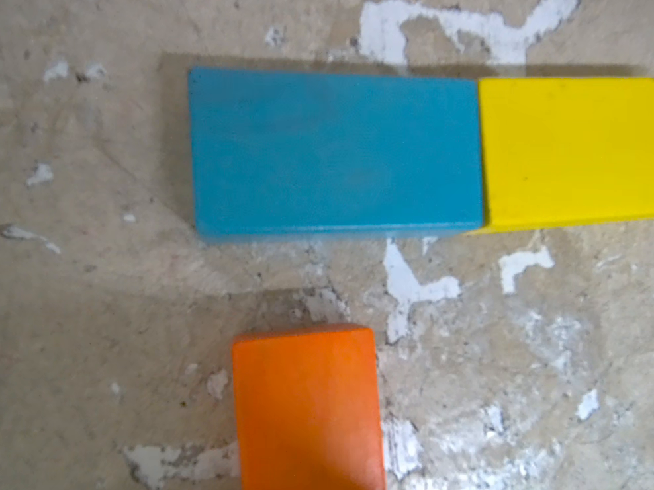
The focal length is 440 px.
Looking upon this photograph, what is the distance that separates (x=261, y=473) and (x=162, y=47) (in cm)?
8.4

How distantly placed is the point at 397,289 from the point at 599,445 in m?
0.069

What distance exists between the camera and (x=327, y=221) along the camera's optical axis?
88 mm

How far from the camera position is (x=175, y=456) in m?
0.090

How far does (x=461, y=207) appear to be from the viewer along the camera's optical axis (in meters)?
0.095

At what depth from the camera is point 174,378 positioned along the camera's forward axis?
0.092 metres

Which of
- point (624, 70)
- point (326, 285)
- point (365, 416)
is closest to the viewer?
point (365, 416)

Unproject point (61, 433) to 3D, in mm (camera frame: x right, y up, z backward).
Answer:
(-55, -36, -86)

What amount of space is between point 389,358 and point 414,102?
0.053m

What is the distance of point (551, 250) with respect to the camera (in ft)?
0.385

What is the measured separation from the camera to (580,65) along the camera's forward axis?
0.125 m

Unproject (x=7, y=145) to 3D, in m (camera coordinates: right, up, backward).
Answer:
(-0.064, 0.018, -0.090)

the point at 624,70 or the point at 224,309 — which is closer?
the point at 224,309

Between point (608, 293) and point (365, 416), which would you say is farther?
point (608, 293)

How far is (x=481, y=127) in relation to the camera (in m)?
0.099

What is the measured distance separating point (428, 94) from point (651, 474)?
0.372ft

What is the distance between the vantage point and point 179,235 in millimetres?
96

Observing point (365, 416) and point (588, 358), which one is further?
point (588, 358)

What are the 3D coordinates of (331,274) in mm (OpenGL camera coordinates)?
(1, -7, -103)

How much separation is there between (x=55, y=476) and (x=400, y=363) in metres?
0.078

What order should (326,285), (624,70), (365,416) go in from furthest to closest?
(624,70), (326,285), (365,416)

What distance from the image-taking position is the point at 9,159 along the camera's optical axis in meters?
0.089
